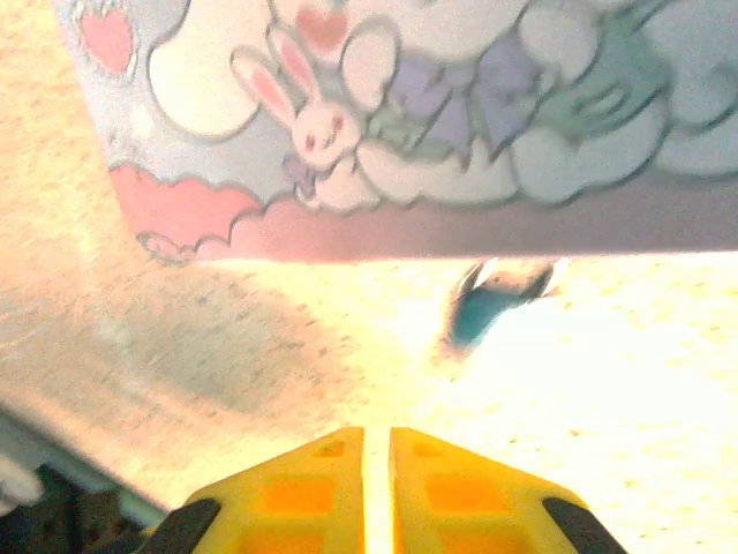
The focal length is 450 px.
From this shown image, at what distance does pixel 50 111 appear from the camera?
233 millimetres

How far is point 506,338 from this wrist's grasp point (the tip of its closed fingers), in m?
0.080

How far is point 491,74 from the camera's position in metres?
0.128

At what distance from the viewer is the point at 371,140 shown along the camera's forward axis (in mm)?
153

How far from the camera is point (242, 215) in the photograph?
0.194 meters

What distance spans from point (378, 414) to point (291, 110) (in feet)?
0.426

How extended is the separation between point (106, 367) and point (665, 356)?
1.039 feet

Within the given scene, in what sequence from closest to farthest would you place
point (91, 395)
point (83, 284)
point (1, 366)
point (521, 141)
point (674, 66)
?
point (674, 66), point (521, 141), point (83, 284), point (91, 395), point (1, 366)

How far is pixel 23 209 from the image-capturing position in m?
0.281

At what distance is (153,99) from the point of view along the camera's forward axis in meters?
0.194

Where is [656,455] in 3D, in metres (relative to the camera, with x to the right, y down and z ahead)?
(0.094, 0.057, 0.146)

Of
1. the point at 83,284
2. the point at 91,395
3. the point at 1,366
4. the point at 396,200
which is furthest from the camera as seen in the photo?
the point at 1,366

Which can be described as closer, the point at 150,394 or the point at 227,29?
the point at 227,29

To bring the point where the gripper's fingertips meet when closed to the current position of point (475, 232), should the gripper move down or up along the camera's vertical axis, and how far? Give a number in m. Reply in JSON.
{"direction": "up", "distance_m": 0.051}

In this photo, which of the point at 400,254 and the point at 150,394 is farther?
the point at 150,394

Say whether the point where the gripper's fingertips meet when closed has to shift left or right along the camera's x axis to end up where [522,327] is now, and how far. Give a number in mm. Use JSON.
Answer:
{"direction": "right", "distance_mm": 50}

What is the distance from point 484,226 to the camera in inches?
5.74

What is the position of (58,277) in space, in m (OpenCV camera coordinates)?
(-0.203, -0.003, 0.290)

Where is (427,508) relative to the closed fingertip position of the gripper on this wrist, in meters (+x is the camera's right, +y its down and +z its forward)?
(0.007, -0.001, -0.027)

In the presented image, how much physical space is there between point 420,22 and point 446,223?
0.200 ft

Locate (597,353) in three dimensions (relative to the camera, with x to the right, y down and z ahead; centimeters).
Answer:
(7.3, 2.3, 14.4)

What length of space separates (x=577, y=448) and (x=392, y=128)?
0.128m

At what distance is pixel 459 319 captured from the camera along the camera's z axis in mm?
163

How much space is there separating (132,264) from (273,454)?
129mm

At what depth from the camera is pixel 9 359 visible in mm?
377

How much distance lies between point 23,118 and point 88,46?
0.079 metres
